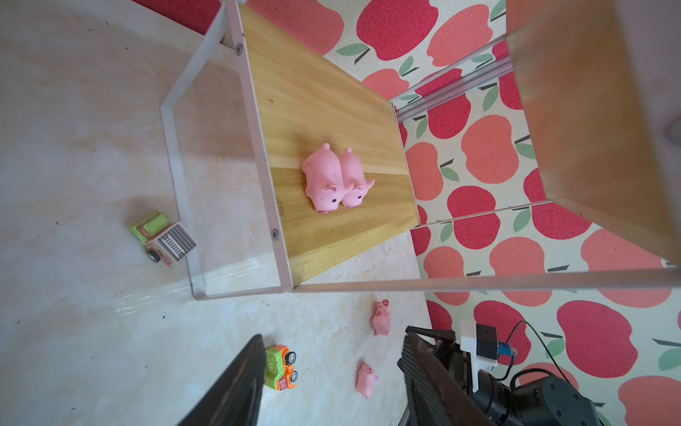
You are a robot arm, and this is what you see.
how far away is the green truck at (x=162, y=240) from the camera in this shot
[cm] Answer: ~21.5 centimeters.
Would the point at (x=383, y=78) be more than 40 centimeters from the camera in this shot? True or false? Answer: True.
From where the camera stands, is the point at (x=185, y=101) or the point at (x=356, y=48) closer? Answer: The point at (x=185, y=101).
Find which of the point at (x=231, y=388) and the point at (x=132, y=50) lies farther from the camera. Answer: The point at (x=132, y=50).
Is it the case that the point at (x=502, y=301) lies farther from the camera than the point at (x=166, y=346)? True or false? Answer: True.
